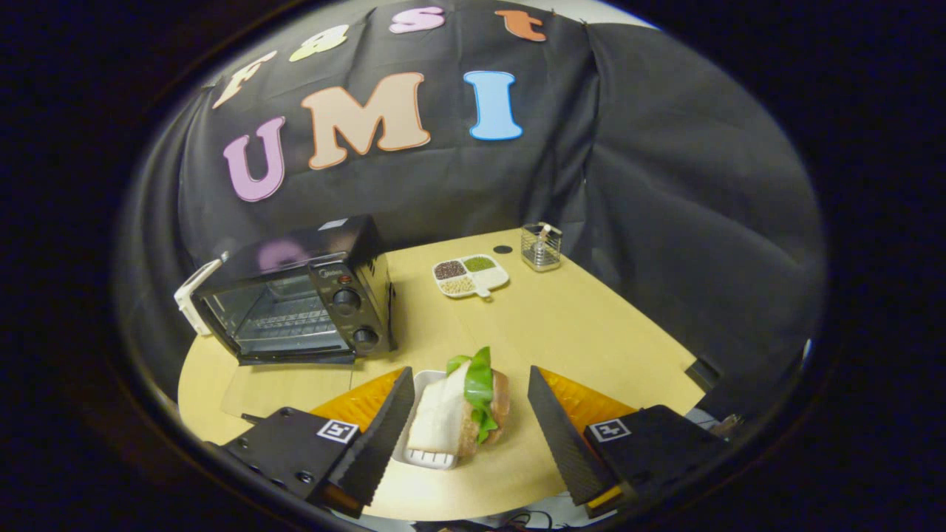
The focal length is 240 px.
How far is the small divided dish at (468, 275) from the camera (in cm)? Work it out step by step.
True size ≈ 15.3 cm
Edge pixels: (437, 284), (505, 270)
Size in pixels = √((505 - 437)² + (284 - 270)²) = 69 px
Distance from the camera = focal length × true size / size in pixels = 240 × 15.3 / 69 = 53.2 cm
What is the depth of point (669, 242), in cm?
58.6
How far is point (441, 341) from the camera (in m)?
0.36
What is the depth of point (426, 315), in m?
0.43
